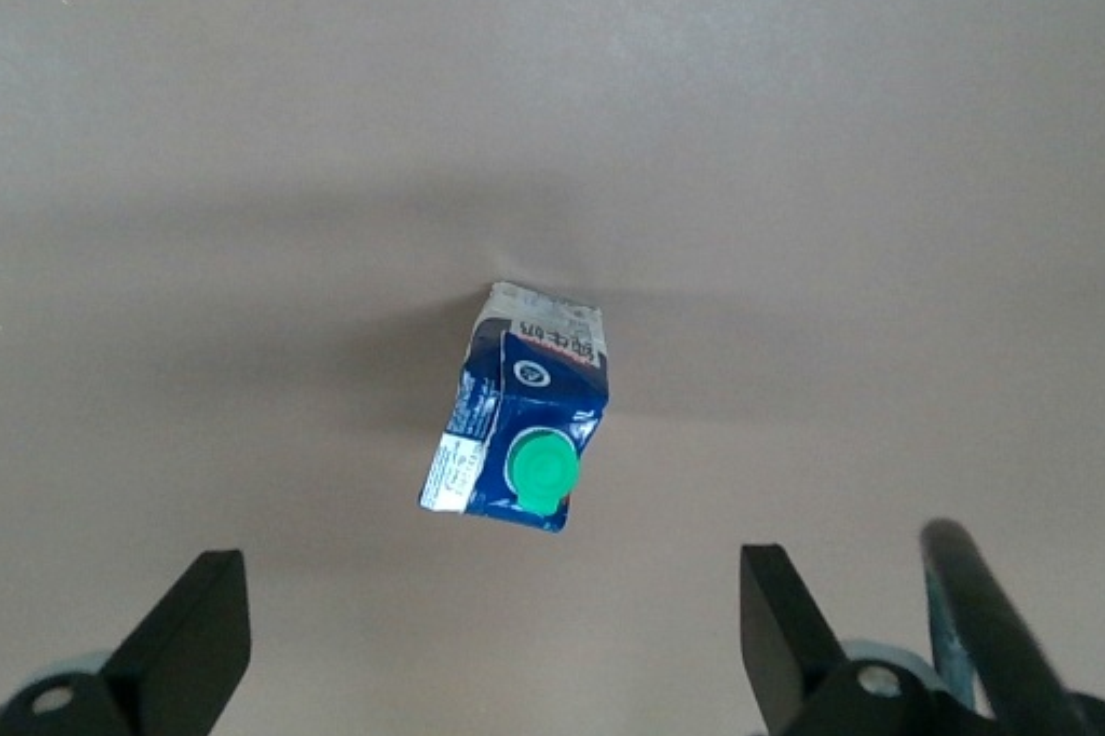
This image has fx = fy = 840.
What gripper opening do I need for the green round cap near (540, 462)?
3.1 centimetres
